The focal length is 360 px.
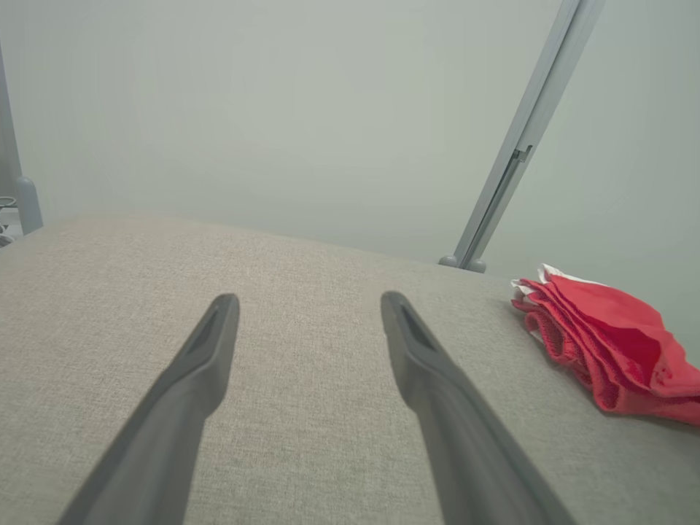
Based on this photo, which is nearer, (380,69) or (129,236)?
(129,236)

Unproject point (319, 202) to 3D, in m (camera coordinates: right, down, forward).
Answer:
(-0.065, -0.124, 0.749)

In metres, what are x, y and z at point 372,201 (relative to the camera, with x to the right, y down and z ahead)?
(0.045, -0.125, 0.759)

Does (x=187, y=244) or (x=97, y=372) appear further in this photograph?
(x=187, y=244)

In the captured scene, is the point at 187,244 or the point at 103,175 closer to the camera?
the point at 187,244

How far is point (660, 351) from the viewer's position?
288mm

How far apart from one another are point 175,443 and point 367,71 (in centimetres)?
68.1

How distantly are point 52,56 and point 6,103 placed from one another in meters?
0.142

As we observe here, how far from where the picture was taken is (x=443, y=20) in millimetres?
600

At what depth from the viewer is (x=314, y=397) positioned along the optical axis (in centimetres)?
22.9

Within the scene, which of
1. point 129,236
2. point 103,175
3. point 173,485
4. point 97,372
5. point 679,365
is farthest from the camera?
point 103,175

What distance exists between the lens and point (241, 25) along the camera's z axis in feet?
1.884

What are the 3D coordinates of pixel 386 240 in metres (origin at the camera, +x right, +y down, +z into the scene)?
(0.077, -0.047, 0.807)

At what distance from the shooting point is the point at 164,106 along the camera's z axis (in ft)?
2.067

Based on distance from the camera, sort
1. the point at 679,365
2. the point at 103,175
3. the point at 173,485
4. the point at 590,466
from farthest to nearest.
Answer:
the point at 103,175, the point at 679,365, the point at 590,466, the point at 173,485

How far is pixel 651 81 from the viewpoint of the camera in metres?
0.674

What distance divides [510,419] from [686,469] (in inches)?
4.90

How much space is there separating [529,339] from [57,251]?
0.448 m

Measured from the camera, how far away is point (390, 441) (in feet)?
0.706

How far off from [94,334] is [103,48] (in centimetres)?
59.3

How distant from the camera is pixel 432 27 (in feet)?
1.979

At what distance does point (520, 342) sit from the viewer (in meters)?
0.340

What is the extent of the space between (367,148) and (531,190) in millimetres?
358
